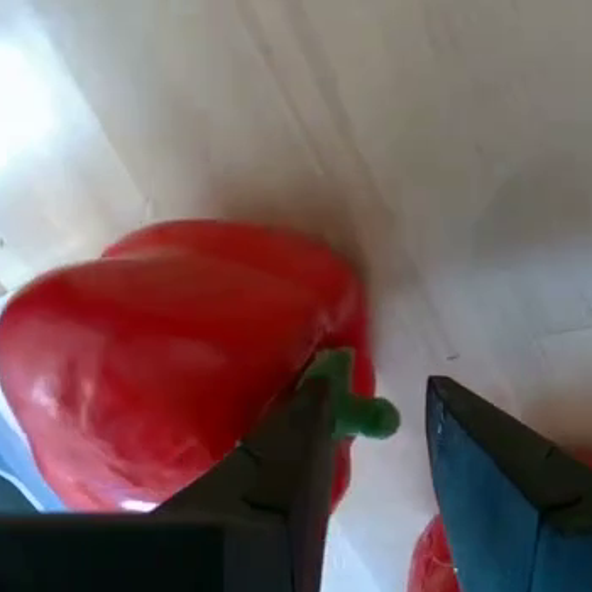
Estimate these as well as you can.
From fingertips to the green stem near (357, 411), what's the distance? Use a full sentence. From the end effector fingertips to the green stem near (357, 411) it is 0.006 meters.
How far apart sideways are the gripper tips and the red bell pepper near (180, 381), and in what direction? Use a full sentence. The lateral offset of the red bell pepper near (180, 381) from the gripper fingertips is 0.038 meters to the left.
